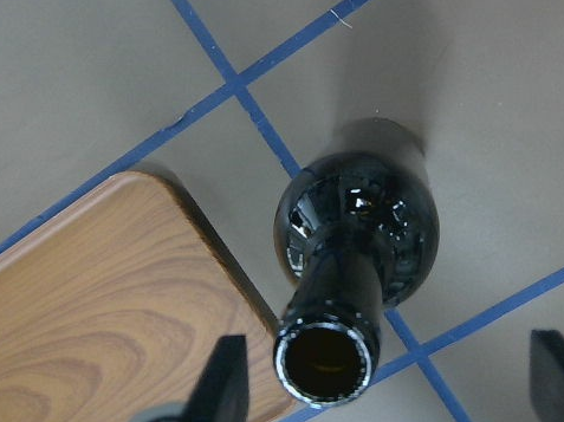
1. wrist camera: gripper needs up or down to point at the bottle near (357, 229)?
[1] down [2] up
2
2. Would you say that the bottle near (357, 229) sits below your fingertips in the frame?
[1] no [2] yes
1
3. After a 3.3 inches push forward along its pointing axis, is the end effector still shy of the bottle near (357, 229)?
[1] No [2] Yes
1
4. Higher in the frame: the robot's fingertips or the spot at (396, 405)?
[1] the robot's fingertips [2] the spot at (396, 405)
1
